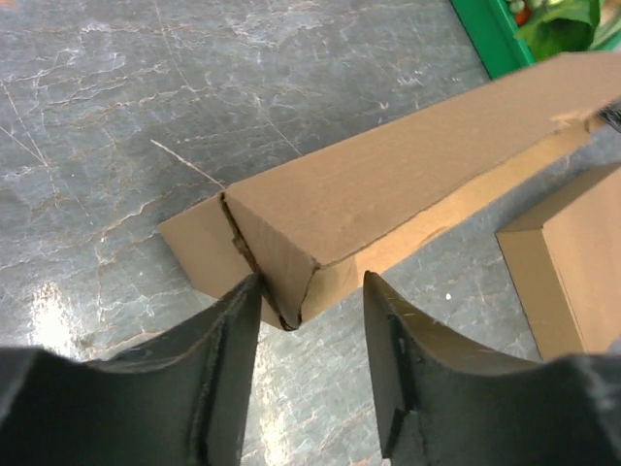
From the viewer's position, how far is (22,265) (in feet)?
0.852

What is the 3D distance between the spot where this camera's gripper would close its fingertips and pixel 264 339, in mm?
201

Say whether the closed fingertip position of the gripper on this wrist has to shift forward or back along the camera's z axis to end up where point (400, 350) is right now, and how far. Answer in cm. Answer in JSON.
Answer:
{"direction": "back", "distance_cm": 6.2}

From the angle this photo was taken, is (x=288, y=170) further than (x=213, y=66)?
No

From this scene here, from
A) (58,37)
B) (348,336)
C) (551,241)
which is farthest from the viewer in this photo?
(551,241)

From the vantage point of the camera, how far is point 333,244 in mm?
129

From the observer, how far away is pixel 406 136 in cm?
18.9

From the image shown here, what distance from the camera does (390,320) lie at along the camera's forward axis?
9.8 cm

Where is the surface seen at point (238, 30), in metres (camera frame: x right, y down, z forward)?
(-0.072, -0.187, 0.347)

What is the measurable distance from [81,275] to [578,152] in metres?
0.672

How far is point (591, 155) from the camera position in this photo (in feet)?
1.961

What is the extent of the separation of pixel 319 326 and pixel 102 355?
17.9cm

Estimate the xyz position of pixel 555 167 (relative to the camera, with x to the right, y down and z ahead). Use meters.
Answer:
(0.350, -0.097, 0.552)

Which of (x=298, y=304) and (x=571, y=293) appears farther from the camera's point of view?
(x=571, y=293)

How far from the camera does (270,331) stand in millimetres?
335

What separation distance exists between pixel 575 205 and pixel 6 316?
0.568 metres

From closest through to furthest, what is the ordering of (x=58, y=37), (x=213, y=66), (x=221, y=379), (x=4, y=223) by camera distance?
(x=221, y=379) < (x=4, y=223) < (x=58, y=37) < (x=213, y=66)

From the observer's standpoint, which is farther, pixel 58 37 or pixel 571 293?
pixel 571 293

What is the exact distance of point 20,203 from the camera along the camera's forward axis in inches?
10.33

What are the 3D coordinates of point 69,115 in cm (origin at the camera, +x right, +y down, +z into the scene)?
(-18.4, -8.9, 28.1)

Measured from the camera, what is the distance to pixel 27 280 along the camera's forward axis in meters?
0.260

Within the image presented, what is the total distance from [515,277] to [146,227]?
0.430m

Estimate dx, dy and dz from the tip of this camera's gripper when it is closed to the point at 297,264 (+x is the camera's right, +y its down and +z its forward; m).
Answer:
(-0.004, -0.009, -0.018)

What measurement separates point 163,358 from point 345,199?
0.312ft

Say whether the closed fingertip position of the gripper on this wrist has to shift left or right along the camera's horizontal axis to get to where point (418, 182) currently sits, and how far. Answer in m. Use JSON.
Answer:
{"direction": "right", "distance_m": 0.045}

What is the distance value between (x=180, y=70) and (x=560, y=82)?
0.937ft

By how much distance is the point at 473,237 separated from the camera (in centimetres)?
46.0
